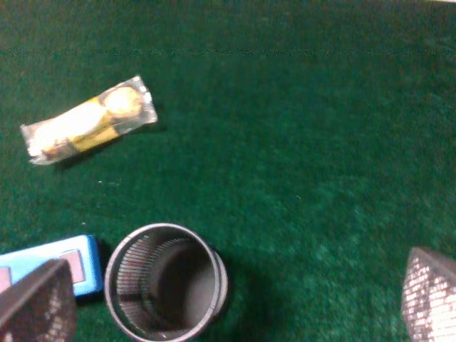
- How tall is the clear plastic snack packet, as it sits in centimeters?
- approximately 3.5 cm
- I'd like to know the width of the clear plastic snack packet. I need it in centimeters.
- approximately 4.5 cm
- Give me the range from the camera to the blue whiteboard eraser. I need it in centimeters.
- approximately 40.8 cm
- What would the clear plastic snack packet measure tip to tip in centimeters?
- approximately 13.9 cm
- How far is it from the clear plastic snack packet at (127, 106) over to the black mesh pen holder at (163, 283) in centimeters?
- approximately 18.3 cm
